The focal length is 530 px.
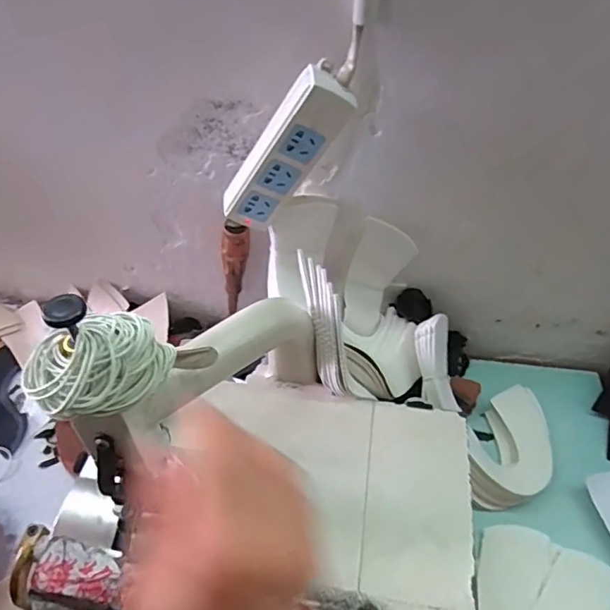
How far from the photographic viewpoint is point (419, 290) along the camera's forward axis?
0.66 metres

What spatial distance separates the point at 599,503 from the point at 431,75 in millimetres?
484

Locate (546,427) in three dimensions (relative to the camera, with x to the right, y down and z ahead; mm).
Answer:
(295, 150, 641)

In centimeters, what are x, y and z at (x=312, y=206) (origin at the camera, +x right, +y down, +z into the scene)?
(0.8, -10.4, 55.5)

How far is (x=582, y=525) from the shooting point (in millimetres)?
564

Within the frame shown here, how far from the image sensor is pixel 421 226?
22.90 inches

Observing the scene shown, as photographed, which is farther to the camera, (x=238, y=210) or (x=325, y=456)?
(x=238, y=210)

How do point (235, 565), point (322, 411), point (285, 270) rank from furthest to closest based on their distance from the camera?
1. point (285, 270)
2. point (322, 411)
3. point (235, 565)

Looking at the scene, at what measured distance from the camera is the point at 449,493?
1.495 ft

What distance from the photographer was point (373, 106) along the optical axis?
49.3cm

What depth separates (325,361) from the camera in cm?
49.8

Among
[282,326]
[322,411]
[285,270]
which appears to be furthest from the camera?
[285,270]

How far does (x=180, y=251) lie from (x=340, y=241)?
0.703 feet

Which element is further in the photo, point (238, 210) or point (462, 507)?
point (238, 210)

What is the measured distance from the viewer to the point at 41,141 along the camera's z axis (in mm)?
567

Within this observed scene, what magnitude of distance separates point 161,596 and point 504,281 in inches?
20.96

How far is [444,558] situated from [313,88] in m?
0.40

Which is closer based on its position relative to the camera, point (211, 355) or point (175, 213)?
point (211, 355)

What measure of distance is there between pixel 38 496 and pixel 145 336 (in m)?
0.40

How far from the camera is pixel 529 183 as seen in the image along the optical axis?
20.99 inches

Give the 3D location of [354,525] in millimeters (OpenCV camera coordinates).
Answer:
(41, 181, 432)

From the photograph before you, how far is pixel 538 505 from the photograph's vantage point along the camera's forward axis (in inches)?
22.74

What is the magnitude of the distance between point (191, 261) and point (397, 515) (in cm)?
41.3
